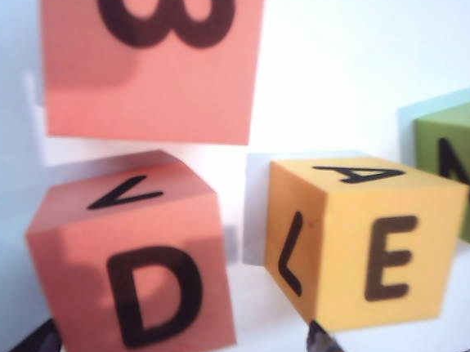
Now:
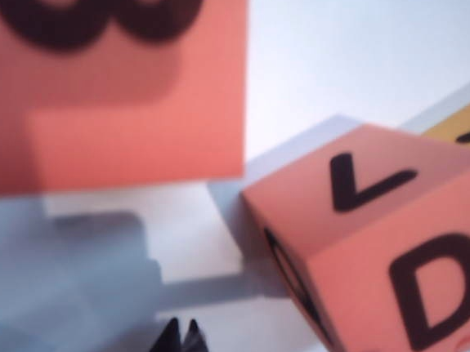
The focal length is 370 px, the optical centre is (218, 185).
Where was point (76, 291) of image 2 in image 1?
hidden
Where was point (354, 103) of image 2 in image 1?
[339, 114]
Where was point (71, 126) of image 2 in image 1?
[138, 98]
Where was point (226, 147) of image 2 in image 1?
[238, 124]
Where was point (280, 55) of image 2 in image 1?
[283, 70]
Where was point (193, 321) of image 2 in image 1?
moved
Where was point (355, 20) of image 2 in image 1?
[343, 48]
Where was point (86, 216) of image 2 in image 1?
hidden
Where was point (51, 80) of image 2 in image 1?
[130, 66]
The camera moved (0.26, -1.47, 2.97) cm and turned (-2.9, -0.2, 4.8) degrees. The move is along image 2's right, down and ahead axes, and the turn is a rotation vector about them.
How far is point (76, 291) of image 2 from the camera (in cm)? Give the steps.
Match in image 1: hidden, so can't triangulate
Estimated depth ~ 12.5 cm
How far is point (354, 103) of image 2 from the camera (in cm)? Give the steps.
Match in image 1: (339, 114)
Lens distortion: small
With the camera's turn undone = (339, 114) rotated by (2.9, 0.2, -4.8) degrees = (335, 84)
Parallax in x = 335 - 354 = -19 px
Pixels from centre = 335 - 218 = 117 px
Depth = (focal length * move right - pixels from centre * move ahead) / parallax = (370 * 0.26 - 117 * 2.97) / (-19) = (96.2 - 347.49) / (-19) = -251.29 / (-19) = 13.2 cm
